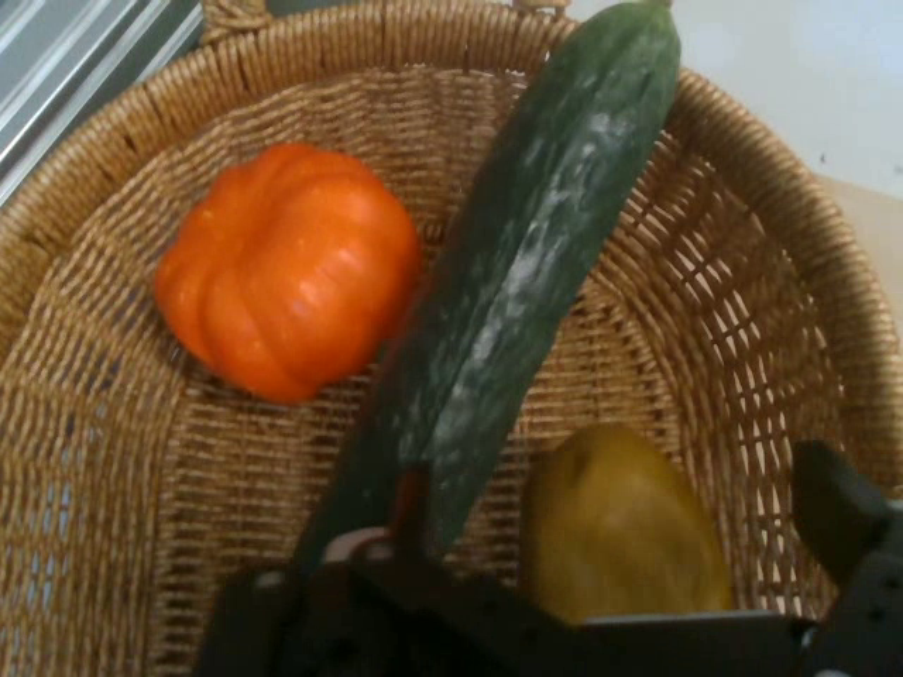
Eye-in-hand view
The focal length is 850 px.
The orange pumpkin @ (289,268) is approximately 3.0in in width.
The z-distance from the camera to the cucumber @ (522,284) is 8.3in.
